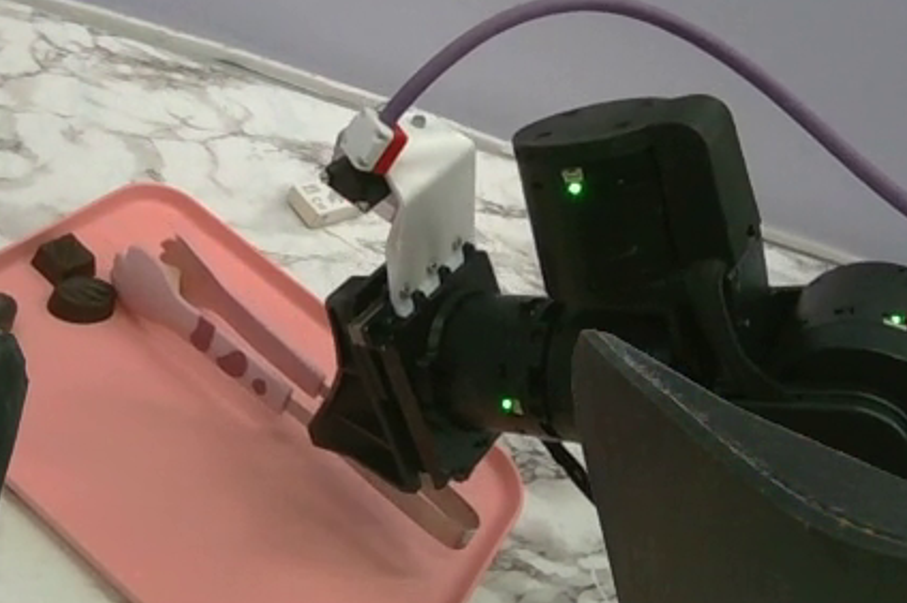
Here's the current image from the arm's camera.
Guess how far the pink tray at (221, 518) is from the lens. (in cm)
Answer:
45cm
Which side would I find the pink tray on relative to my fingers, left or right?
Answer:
left
